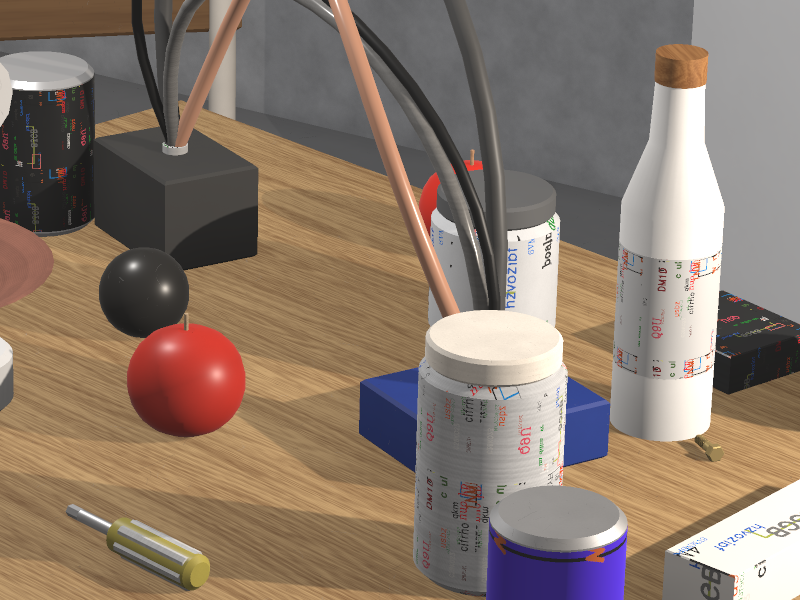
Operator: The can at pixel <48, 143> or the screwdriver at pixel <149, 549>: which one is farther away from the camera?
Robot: The farther one is the can.
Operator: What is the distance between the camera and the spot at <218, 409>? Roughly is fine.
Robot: 1.9 meters or so.
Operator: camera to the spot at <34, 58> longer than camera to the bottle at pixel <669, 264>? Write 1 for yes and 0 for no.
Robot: 1
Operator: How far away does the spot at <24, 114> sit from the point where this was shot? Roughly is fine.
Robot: It's 2.2 meters away.
